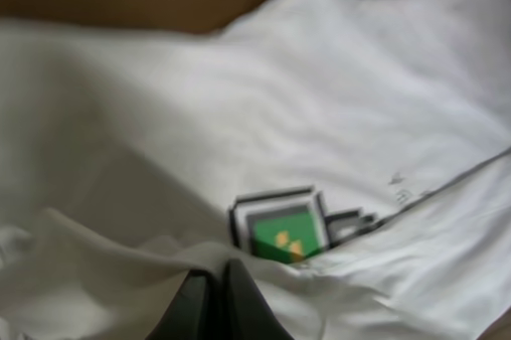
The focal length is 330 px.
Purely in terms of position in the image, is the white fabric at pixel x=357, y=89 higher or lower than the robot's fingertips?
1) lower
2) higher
2
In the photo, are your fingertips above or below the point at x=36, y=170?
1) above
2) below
2
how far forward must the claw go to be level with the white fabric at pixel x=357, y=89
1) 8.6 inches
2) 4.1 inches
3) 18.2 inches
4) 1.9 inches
1
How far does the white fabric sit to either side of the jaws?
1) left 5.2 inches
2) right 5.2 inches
2
